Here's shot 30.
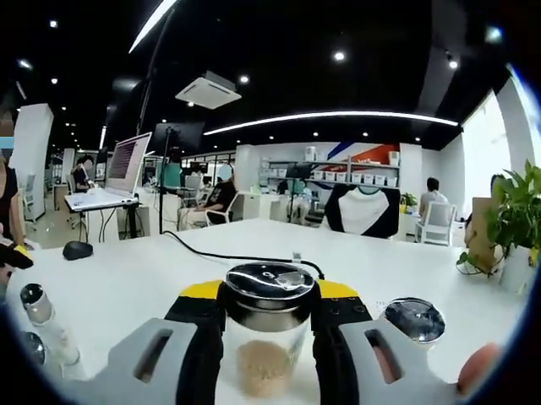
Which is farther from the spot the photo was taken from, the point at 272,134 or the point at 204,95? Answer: point at 272,134
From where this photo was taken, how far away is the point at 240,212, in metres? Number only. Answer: 3.39
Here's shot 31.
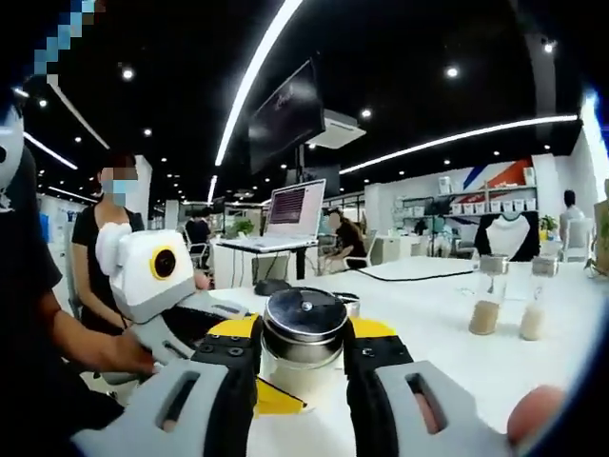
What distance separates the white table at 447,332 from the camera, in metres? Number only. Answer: 0.22
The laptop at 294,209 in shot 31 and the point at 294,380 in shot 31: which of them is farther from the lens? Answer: laptop at 294,209 in shot 31
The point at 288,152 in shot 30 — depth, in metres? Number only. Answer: 5.21
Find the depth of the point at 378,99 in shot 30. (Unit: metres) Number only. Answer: 2.59
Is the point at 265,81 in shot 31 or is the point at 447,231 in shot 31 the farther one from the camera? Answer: point at 447,231 in shot 31
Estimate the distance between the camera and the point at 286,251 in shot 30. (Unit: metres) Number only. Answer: 0.53
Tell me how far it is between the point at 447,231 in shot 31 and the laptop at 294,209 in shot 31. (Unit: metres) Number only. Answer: 3.98
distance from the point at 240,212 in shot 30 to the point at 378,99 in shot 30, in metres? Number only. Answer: 3.59
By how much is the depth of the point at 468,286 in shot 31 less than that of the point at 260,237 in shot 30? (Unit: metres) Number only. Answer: 0.26
